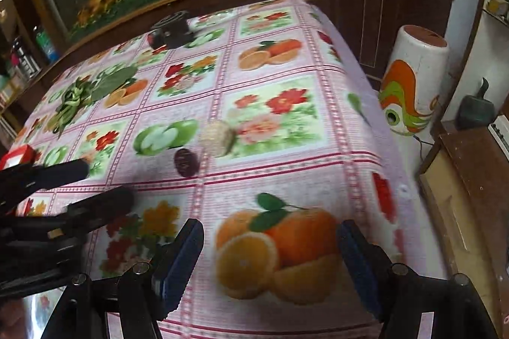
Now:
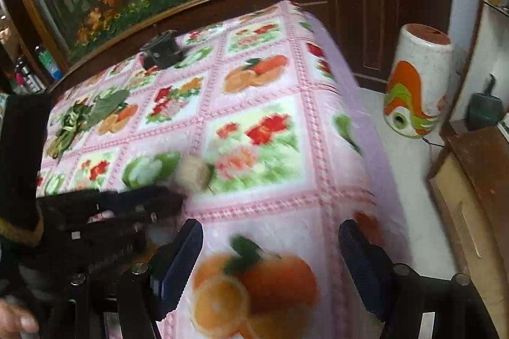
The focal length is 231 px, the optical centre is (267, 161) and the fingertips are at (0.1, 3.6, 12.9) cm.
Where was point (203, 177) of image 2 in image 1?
[227, 141]
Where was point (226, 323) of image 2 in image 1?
[251, 279]
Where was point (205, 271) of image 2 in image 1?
[229, 229]
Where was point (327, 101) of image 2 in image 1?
[340, 80]
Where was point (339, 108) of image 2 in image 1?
[350, 88]
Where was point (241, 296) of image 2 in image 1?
[268, 250]
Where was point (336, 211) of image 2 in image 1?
[356, 171]
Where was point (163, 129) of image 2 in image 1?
[177, 100]
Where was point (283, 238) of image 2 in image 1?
[307, 193]
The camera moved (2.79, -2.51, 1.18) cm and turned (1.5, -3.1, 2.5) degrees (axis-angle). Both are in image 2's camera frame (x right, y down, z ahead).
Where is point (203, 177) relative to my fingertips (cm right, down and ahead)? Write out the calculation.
Same point in image 1: (227, 141)
Lens distortion: small
Corrected for the turn = (227, 141) rotated by (-1.5, 3.1, -2.5) degrees = (239, 149)
Disparity in x = 239 - 203 = 36 px
Pixels from centre = 239 - 267 = -28 px
Depth = (focal length * move right - pixels from centre * move ahead) / disparity = (231 * 2.79 - (-28) * 1.18) / 36 = (644.49 - (-33.04)) / 36 = 677.53 / 36 = 18.8 cm
Right of the camera: about -5.4 cm
Down from the camera: about 1.3 cm
From the fingertips = (right, down, depth) - fingertips = (-5.4, 1.3, 18.8) - (0.1, 3.6, 12.9) = (-5.5, -2.3, 5.9) cm
Between the fingers? no
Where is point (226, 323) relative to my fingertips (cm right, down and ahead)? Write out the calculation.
Same point in image 1: (251, 279)
Lens distortion: too large to triangulate
Depth by eye: about 12.1 cm
Right of the camera: about -2.7 cm
Down from the camera: about 10.4 cm
From the fingertips = (right, down, depth) - fingertips = (-2.7, 10.4, 12.1) - (0.1, 3.6, 12.9) = (-2.8, 6.8, -0.8) cm
Between the fingers? no
